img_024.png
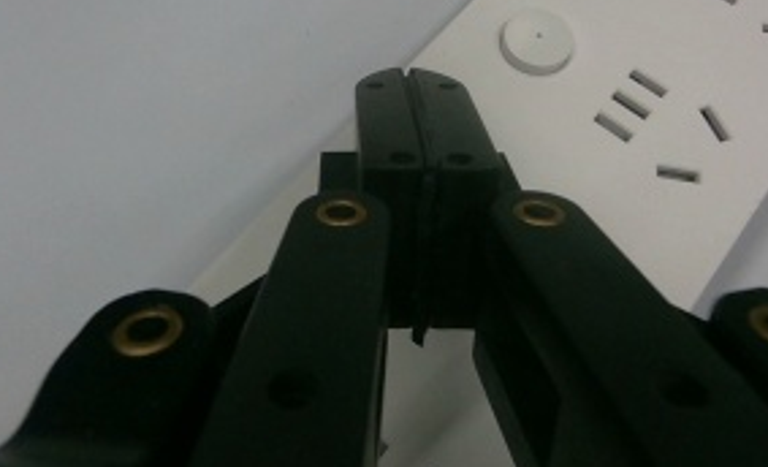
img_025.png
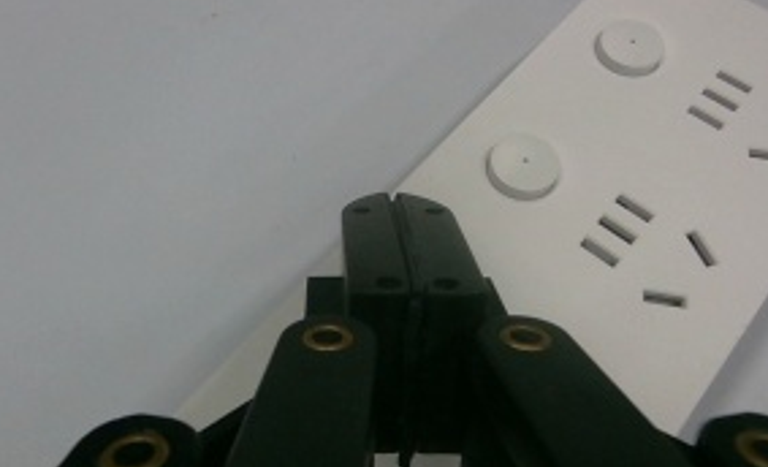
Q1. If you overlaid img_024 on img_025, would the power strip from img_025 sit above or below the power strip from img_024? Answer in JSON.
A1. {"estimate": "below"}

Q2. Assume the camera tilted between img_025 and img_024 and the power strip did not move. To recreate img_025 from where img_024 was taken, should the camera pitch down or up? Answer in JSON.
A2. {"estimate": "up"}

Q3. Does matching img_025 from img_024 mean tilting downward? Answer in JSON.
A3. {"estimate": "no"}

